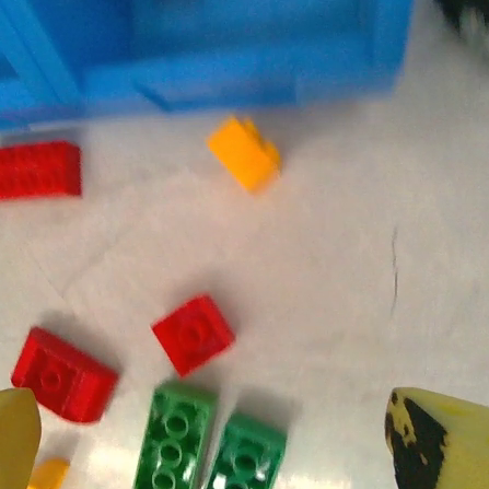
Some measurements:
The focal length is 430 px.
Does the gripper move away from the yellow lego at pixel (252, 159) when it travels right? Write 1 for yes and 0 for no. 0
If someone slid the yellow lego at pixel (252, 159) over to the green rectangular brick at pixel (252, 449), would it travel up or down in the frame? Down
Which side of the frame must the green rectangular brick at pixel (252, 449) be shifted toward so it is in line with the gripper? Left
